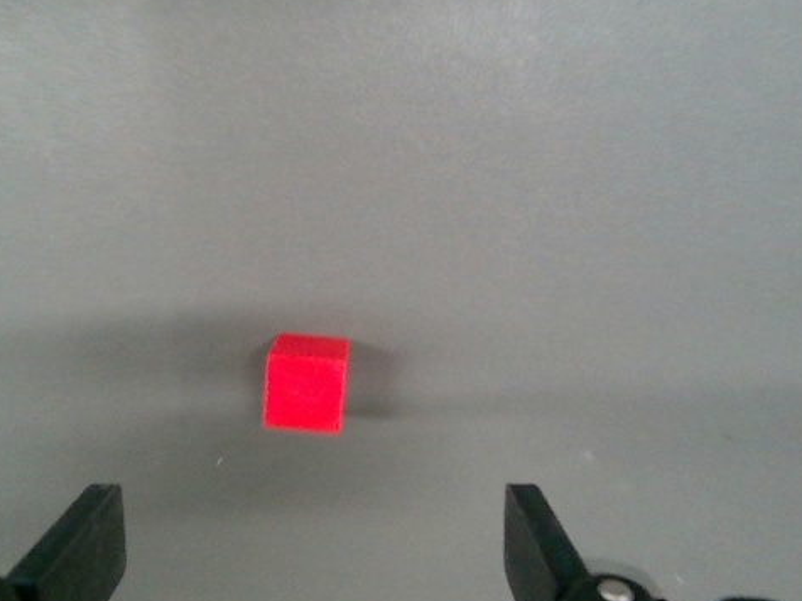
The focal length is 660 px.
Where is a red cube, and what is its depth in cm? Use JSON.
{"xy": [308, 367], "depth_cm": 28.7}
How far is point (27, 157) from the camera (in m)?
0.314
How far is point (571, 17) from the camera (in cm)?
29.5
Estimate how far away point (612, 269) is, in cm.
31.2
